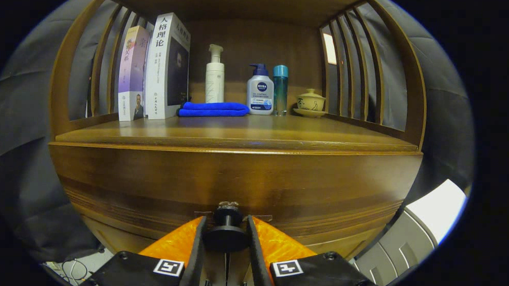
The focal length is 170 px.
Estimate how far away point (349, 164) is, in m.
0.128
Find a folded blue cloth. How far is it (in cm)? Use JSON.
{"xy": [213, 109], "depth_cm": 31.4}
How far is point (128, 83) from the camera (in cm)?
24.3
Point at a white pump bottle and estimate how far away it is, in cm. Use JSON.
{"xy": [215, 76], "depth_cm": 34.2}
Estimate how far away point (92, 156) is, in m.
0.139
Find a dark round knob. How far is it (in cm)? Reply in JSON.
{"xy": [227, 236], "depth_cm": 11.3}
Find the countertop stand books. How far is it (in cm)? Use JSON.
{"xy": [156, 71], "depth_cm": 24.5}
